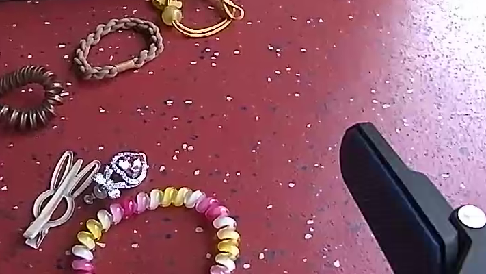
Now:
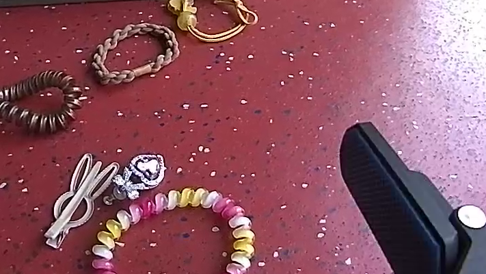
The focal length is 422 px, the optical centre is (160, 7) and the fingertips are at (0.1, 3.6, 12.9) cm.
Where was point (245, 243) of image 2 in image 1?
[230, 244]
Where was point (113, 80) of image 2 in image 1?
[95, 76]
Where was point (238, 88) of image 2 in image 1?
[223, 84]
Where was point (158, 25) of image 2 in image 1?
[143, 19]
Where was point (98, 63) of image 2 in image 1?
[80, 58]
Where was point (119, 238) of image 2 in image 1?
[99, 239]
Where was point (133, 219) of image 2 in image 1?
[114, 219]
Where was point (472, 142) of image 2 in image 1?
[464, 140]
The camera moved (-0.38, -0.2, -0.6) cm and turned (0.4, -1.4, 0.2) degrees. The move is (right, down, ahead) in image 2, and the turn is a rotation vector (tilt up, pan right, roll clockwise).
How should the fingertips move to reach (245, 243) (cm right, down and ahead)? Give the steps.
In image 1: (230, 244)
Lens distortion: too large to triangulate
Estimated depth ~ 16.1 cm
Right of the camera ~ 3.7 cm
Down from the camera ~ 10.3 cm
From the fingertips = (right, down, depth) - fingertips = (3.7, 10.3, 16.1) - (0.1, 3.6, 12.9) = (3.6, 6.7, 3.2) cm
If I closed now, would that point be between the fingertips? no
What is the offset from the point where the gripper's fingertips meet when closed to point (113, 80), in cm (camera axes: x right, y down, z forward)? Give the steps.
In image 1: (95, 76)
Lens distortion: small
Without the rotation = (95, 76) rotated by (-0.4, 1.4, -0.2) degrees = (106, 79)
Shift in x = 106 - 113 = -7 px, too small to triangulate
Estimated depth ~ 25.0 cm
Right of the camera = (x - centre x) * depth / focal length = (113 - 160) * 25.0 / 422 = -2.8 cm
Down from the camera = (y - centre y) * depth / focal length = (80 - 7) * 25.0 / 422 = 4.3 cm
From the fingertips = (right, down, depth) - fingertips = (-2.8, 4.3, 25.0) - (0.1, 3.6, 12.9) = (-2.9, 0.7, 12.1) cm
If I closed now, would that point be between the fingertips? no
